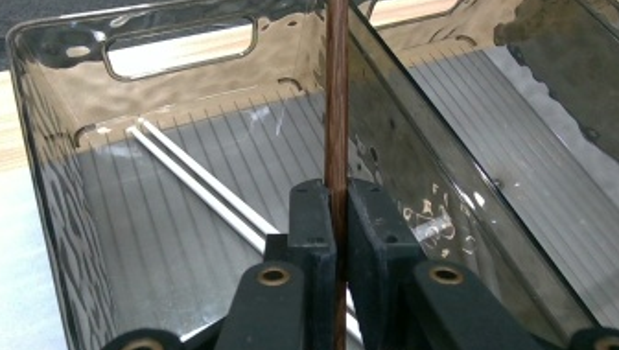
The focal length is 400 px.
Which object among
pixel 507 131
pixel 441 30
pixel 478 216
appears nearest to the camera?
pixel 478 216

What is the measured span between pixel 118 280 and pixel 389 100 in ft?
0.53

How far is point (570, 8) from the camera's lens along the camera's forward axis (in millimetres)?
273

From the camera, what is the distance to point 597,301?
23.7 cm

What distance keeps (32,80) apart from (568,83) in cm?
33.0

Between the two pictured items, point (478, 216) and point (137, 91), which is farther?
point (137, 91)

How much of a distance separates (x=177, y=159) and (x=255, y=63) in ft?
0.26

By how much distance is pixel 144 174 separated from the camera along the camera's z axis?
8.97 inches

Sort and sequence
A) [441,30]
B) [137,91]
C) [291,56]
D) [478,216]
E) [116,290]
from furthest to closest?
[441,30] > [291,56] > [137,91] > [116,290] > [478,216]

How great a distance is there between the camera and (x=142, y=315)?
0.19 meters

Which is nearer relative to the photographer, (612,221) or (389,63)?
(389,63)

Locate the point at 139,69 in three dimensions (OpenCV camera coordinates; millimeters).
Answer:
(-96, -59, 223)

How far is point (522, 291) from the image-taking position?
0.517 ft

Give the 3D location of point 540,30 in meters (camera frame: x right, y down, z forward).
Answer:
(0.170, -0.106, 0.298)

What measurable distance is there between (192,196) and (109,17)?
9.9 centimetres

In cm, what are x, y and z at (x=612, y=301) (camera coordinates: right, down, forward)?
(18.1, 7.6, 23.8)

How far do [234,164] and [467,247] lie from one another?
5.38 inches

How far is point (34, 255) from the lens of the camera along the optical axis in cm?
19.5

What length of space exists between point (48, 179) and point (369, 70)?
15.1 centimetres

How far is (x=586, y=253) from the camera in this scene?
0.25 m

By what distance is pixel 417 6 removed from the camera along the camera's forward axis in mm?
285

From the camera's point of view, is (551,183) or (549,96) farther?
(549,96)

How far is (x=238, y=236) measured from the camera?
21.8 cm
